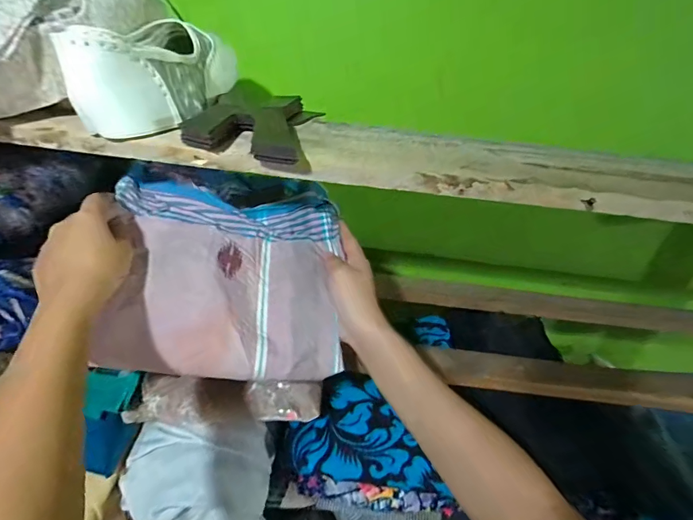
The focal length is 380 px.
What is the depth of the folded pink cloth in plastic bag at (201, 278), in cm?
37.8
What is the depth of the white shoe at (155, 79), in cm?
36.9
